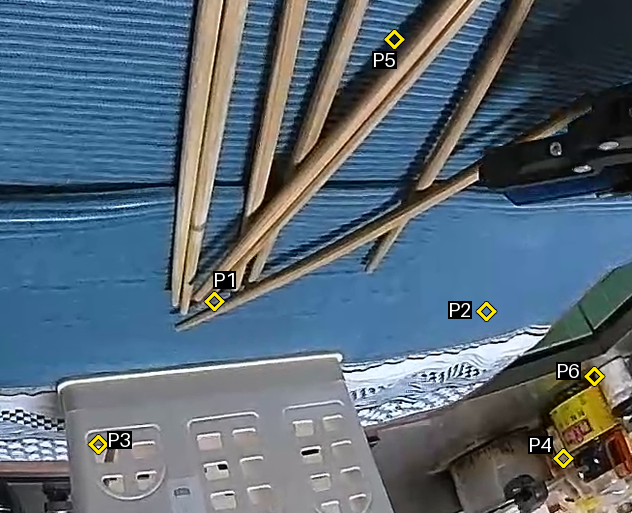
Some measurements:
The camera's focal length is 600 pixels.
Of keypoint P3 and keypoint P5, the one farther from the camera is keypoint P3.
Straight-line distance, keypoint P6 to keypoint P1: 992 mm.
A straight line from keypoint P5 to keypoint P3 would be 277 mm long.
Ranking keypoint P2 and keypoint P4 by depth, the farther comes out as keypoint P4.
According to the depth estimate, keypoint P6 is 1065 mm from the camera.
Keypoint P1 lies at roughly 307 mm from the camera.
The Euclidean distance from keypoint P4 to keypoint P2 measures 821 mm.
